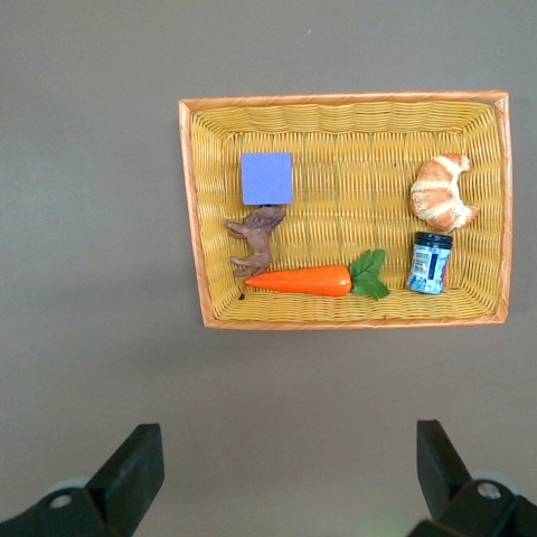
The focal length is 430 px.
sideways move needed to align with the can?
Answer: 161 mm to the right
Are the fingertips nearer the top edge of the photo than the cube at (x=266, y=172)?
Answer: no
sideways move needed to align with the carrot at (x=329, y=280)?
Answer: 27 mm to the right
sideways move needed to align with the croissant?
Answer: 162 mm to the right
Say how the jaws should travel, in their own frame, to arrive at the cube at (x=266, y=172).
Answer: 51 mm to the left, 135 mm up and 384 mm forward
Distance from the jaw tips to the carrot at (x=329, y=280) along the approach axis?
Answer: 420 mm
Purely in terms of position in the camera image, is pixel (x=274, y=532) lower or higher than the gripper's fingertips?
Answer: lower
